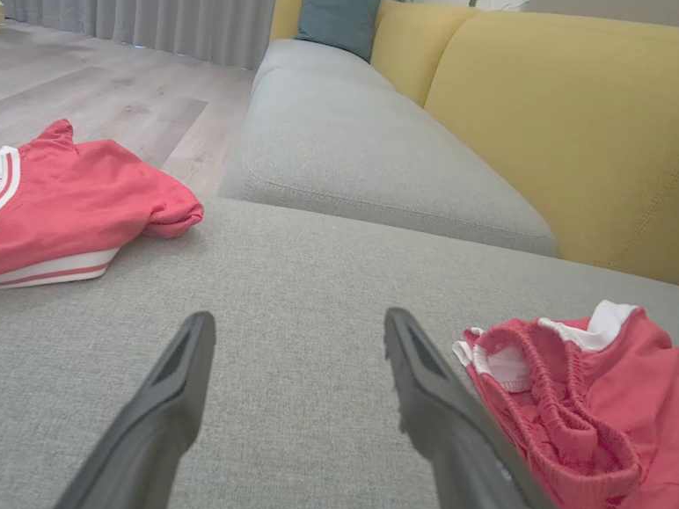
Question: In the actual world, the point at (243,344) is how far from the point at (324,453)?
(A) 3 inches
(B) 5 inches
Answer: (A)

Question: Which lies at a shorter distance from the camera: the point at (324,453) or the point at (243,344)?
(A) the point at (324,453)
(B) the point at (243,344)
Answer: (A)

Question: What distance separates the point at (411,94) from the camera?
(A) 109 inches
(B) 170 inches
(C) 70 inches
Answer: (C)

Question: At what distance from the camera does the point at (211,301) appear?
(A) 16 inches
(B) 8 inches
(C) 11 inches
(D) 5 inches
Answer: (C)

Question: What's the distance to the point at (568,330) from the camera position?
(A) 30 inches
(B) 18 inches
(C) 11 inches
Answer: (C)

